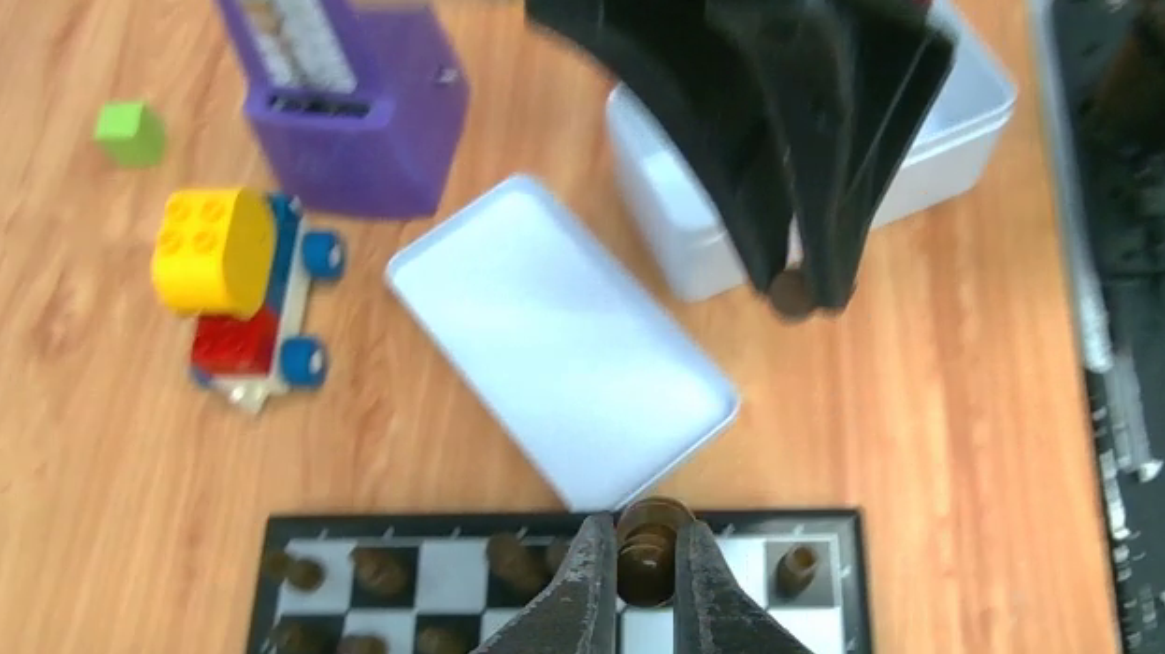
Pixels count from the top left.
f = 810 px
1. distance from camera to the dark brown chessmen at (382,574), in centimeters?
34.6 centimeters from the camera.
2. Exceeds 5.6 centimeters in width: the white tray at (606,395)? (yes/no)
yes
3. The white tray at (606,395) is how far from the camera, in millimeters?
I'd estimate 412 millimeters.
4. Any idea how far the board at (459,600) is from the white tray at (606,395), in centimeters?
12.4 centimeters or so.
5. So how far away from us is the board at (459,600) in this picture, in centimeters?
Depth: 36.6 centimeters.
